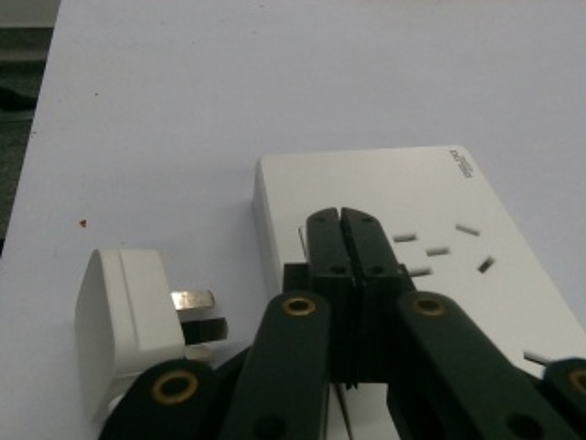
1. Which is farther away in this picture, the white plug at 125,318 or the white power strip at 422,252?
The white power strip
2. The white power strip at 422,252 is how far from the white plug at 125,318?
0.09 meters
3. Estimate depth: the point at 407,411.
0.07 meters
